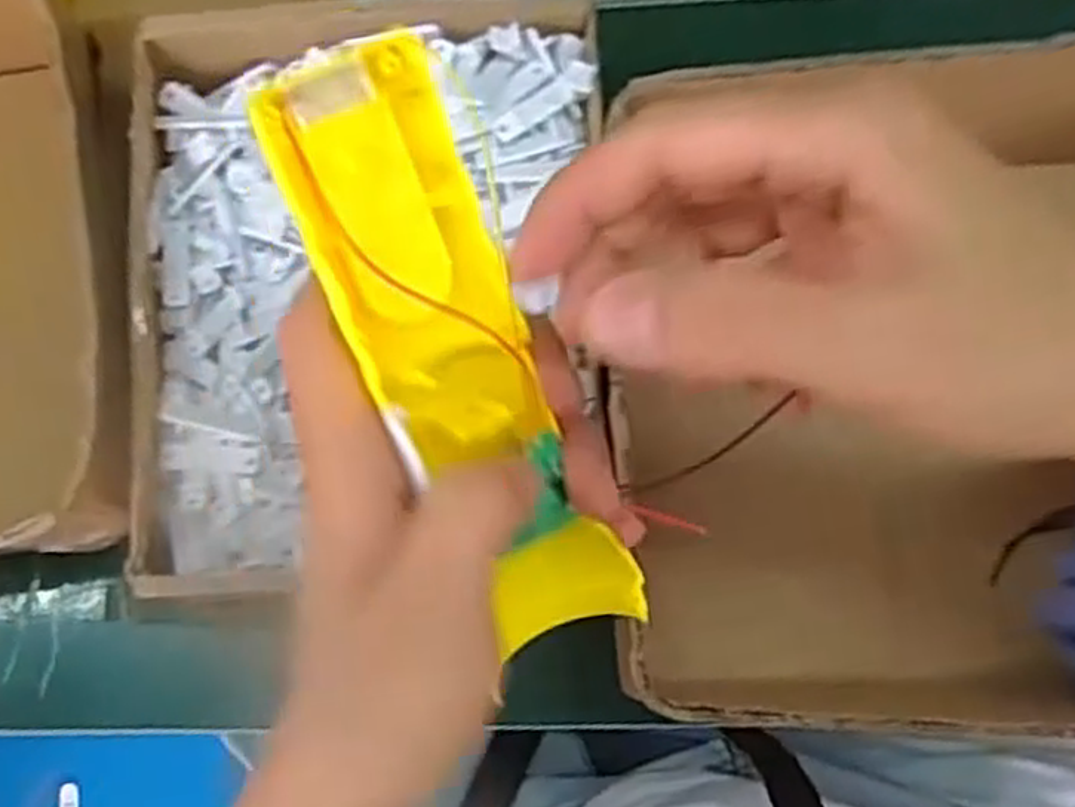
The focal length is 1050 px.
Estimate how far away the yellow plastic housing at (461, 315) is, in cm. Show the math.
Edge pixels: (321, 50), (554, 631)
Actual size ≈ 15.4 cm
Apparent size = √((554 − 321)² + (631 − 50)²) = 626 px
Depth = focal length × actual size / apparent size = 1050 × 15.4 / 626 = 25.8 cm
